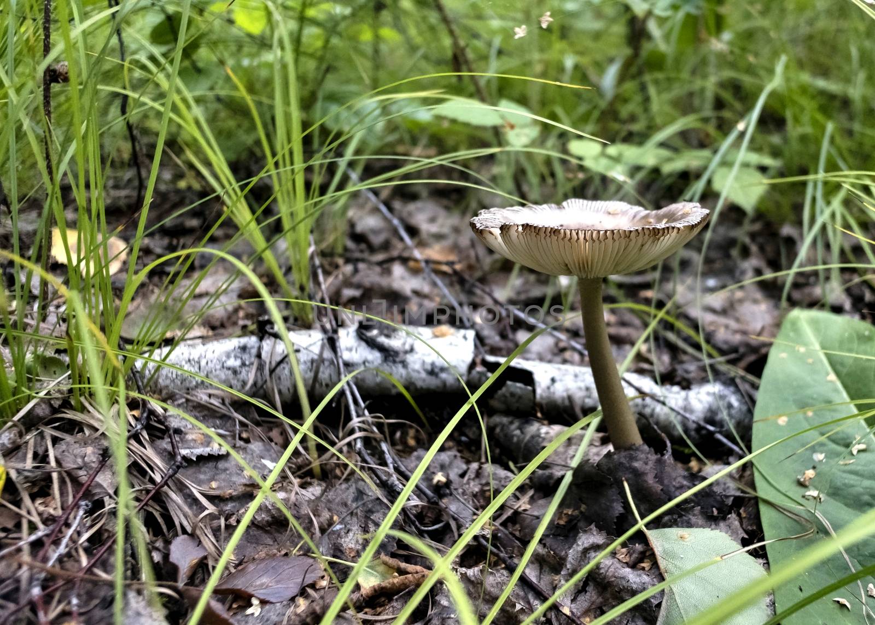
Please compare the white birch log near (439,377) and the mushroom stem near (606,368) and say which is nearer to the camera.
(A) the mushroom stem
(B) the white birch log
Answer:
A
For my lab report, what is the width of the mushroom near (593,261)?
(A) 0.20 meters
(B) 0.13 meters
(C) 0.09 meters
Answer:
C
I need the length of the mushroom stem near (606,368).
(A) 0.12 meters
(B) 0.06 meters
Answer:
B
Does the white birch log near (439,377) measure wider than 0.06 meters across?
(A) Yes
(B) No
Answer:
B
What's the actual width across the mushroom stem near (606,368)?
(A) 0.01 meters
(B) 0.02 meters
(C) 0.04 meters
Answer:
A
